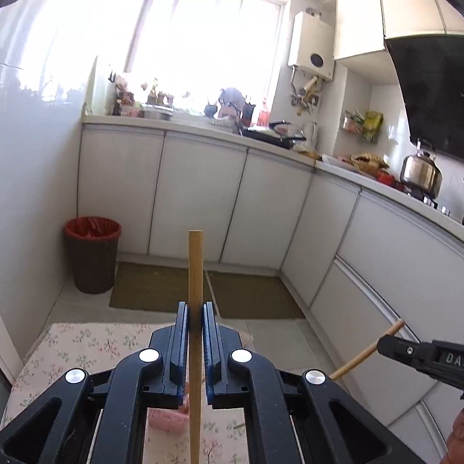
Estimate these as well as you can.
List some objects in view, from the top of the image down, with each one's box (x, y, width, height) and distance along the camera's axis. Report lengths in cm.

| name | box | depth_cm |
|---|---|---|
| red bottle | [257, 98, 13, 29] | 150.8 |
| brown trash can | [64, 217, 58, 77] | 88.8 |
| green floor mat | [109, 262, 103, 51] | 115.6 |
| green floor mat | [208, 271, 97, 48] | 124.8 |

